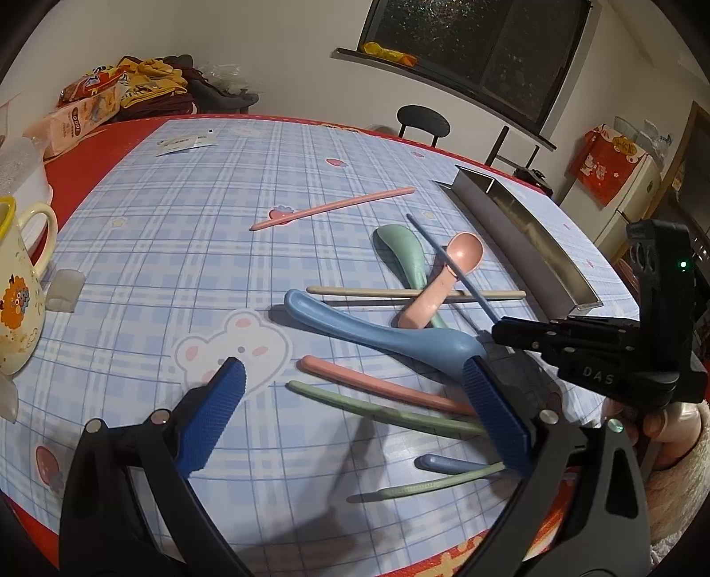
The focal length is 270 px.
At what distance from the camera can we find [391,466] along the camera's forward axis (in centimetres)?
11.9

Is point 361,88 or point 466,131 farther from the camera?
point 466,131

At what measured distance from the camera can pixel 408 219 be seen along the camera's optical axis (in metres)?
0.29

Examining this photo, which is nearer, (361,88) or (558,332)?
(558,332)

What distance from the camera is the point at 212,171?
0.26m

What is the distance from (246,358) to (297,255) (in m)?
0.09

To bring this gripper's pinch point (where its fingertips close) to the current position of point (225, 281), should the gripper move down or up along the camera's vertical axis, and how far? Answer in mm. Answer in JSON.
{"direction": "up", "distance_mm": 37}

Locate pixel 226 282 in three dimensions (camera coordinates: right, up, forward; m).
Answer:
(-0.086, 0.002, 0.170)

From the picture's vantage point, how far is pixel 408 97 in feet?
3.54

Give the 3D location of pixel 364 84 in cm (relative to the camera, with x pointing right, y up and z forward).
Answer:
(4.3, 91.1, 99.8)

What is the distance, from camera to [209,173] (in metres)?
0.26

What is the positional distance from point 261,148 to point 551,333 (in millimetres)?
391

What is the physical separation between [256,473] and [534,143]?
2032mm

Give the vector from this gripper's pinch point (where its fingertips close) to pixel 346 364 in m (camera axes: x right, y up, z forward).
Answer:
(-0.005, -0.012, 0.025)

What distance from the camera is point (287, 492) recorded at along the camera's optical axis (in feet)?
0.32

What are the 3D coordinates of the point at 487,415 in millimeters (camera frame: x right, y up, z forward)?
(49, -48, 83)

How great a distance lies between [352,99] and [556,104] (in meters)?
1.48

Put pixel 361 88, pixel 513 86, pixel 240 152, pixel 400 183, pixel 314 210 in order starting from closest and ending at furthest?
pixel 314 210, pixel 240 152, pixel 400 183, pixel 361 88, pixel 513 86

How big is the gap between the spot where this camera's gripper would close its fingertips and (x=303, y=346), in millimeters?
39

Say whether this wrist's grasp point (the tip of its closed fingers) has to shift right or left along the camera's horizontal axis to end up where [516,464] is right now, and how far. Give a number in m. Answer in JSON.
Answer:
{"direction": "right", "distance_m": 0.048}

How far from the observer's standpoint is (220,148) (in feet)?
1.01

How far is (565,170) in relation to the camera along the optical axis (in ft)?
5.04

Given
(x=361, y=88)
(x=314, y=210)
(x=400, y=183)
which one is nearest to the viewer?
(x=314, y=210)

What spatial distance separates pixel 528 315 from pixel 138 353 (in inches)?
12.74

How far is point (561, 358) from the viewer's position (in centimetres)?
12.4

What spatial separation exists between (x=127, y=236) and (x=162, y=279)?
7.0cm

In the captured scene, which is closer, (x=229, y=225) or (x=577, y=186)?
(x=229, y=225)
